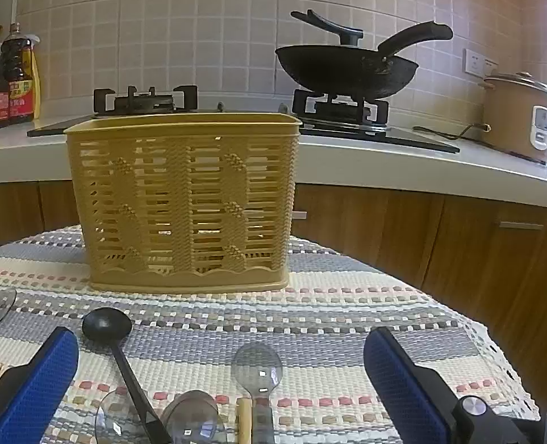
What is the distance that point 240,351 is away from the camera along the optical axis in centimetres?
23.3

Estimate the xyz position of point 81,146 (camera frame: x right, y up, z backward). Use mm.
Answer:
(-143, 59, -231)

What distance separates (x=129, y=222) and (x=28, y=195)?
0.266 meters

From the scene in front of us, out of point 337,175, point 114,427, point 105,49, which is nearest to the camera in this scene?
point 114,427

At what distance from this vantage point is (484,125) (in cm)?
91.7

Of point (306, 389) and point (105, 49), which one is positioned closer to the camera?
point (306, 389)

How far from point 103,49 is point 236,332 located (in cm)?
92.8

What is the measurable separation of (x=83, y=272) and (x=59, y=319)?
0.075 metres

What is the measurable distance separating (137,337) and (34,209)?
31.2 centimetres

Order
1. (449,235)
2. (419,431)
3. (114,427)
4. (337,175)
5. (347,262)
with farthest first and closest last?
1. (449,235)
2. (337,175)
3. (347,262)
4. (114,427)
5. (419,431)

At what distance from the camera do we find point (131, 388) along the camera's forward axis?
174 mm

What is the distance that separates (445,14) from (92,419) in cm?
130.4

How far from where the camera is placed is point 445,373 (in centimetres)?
21.8

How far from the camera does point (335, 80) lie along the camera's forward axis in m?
0.631

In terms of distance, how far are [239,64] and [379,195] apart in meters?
0.640

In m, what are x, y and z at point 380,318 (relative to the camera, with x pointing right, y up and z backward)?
(0.091, -0.079, -0.277)

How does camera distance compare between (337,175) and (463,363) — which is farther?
(337,175)

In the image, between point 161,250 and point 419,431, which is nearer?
point 419,431

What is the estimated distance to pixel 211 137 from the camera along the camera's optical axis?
244 millimetres

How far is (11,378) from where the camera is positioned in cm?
6.5

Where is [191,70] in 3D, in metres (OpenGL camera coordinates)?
(-0.217, 0.426, -0.894)

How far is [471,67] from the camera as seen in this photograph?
0.984 metres

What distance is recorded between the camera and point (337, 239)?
1.602 ft
